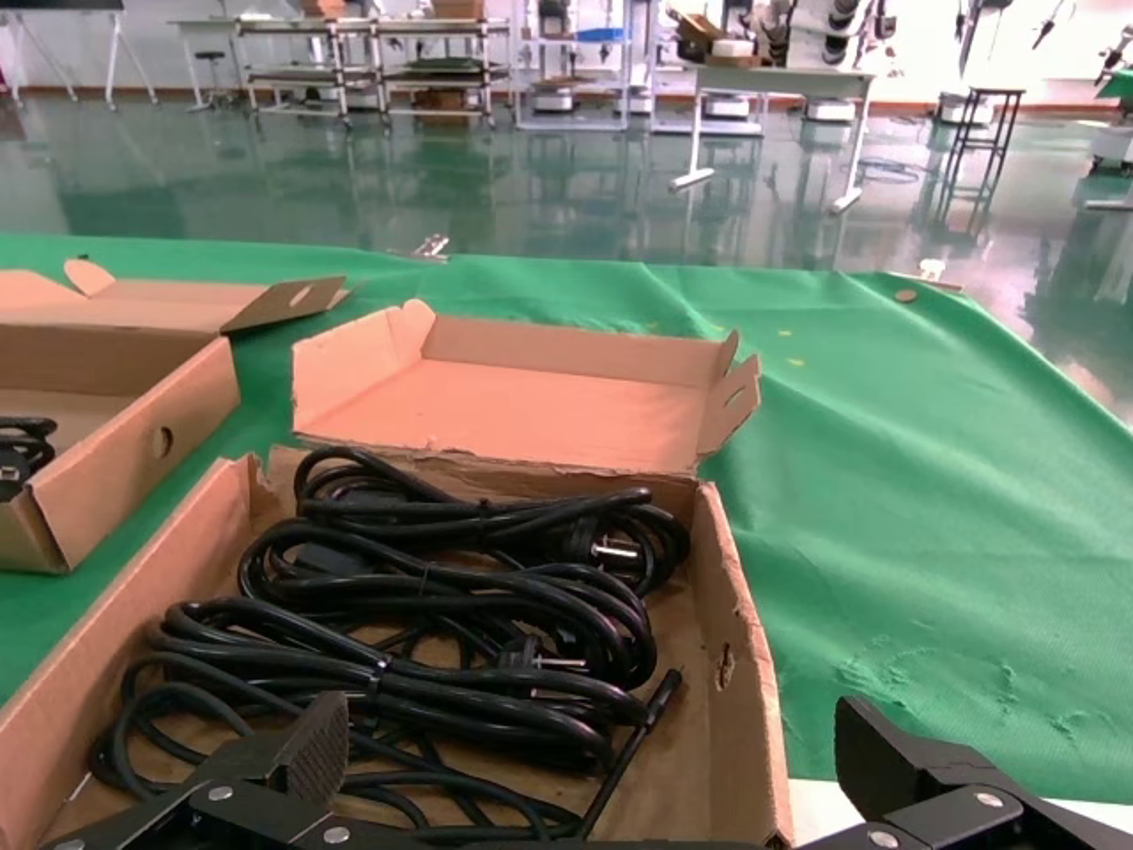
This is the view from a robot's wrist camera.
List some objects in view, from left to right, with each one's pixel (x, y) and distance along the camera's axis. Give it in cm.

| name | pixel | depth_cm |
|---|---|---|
| black power cable | [25, 448] | 39.9 |
| brown cardboard box | [133, 376] | 48.0 |
| metal shelf cart | [337, 73] | 468.8 |
| brown cardboard box | [443, 100] | 470.3 |
| metal shelf cart | [468, 66] | 448.7 |
| brown cardboard box | [473, 408] | 46.0 |
| black power cable | [519, 629] | 28.9 |
| metal shelf cart | [542, 68] | 450.2 |
| metal shelf cart | [668, 80] | 455.1 |
| brown cardboard box | [698, 29] | 293.4 |
| white table | [710, 78] | 292.5 |
| white table | [820, 810] | 24.5 |
| black stool | [997, 146] | 388.4 |

